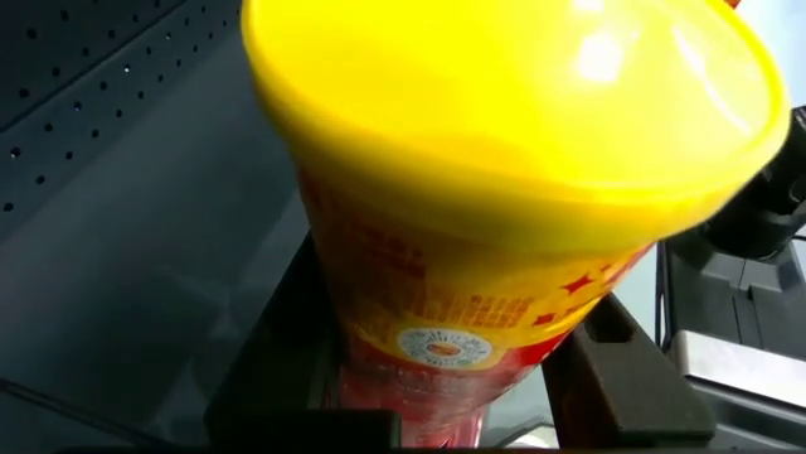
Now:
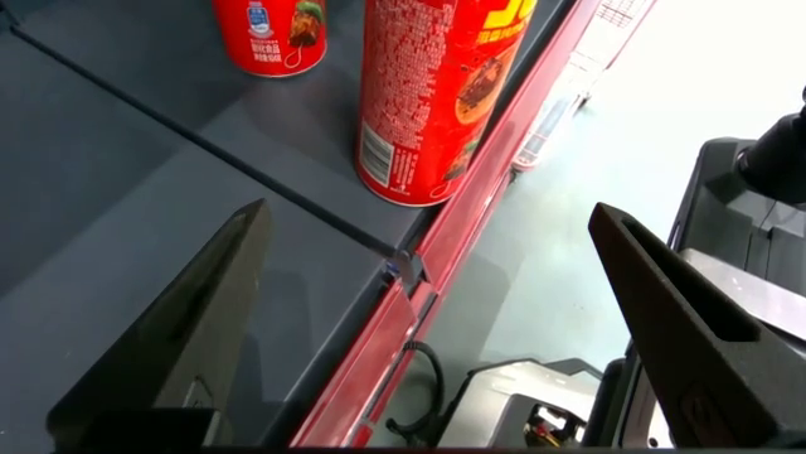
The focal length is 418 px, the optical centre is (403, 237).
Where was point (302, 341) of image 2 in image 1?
out of view
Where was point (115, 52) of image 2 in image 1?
[25, 333]
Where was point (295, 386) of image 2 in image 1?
out of view
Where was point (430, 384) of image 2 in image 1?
out of view
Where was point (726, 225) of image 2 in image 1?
[706, 292]
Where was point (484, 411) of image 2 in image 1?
out of view
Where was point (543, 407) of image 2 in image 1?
out of view
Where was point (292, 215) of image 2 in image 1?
out of view
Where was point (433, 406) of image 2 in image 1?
out of view
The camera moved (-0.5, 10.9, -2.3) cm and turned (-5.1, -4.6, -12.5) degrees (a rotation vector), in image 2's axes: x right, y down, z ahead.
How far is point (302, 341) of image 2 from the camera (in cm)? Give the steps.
Same point in image 1: out of view, so can't triangulate
Depth by eye: about 19.4 cm
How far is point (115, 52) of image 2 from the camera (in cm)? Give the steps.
Same point in image 1: (25, 333)
Lens distortion: small
Without the rotation = (25, 333) rotated by (5.1, 4.6, 12.5) degrees = (77, 216)
Shift in y = 216 - 52 = 164 px
Pixels from centre = 216 - 237 = -21 px
Depth = (focal length * move down - pixels from centre * move ahead) / shift = (418 * 10.9 - (-21) * (-2.3)) / 164 = (4556.2 - 48.3) / 164 = 4507.9 / 164 = 27.5 cm
